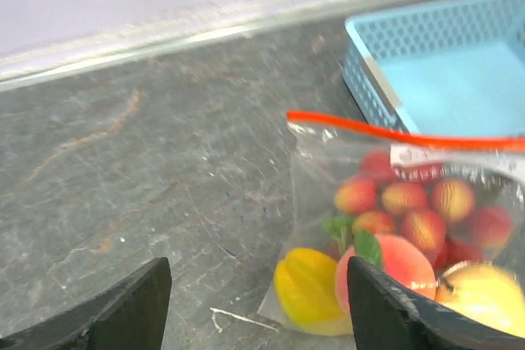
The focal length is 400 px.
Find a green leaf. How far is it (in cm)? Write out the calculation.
Pixel: (365, 245)
Endpoints: (354, 249), (380, 249)
Size in pixels = 380 − 354 = 26 px
Physical size ≈ 2.0 cm
Distance = focal length × physical size ÷ size in pixels = 400 × 2.0 ÷ 26 = 30.8 cm
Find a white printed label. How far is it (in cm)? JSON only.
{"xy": [518, 167], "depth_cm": 32.8}
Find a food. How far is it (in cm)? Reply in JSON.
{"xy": [483, 291], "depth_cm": 29.4}
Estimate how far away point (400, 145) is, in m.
0.366
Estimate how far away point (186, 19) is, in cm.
57.2
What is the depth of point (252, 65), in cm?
54.8
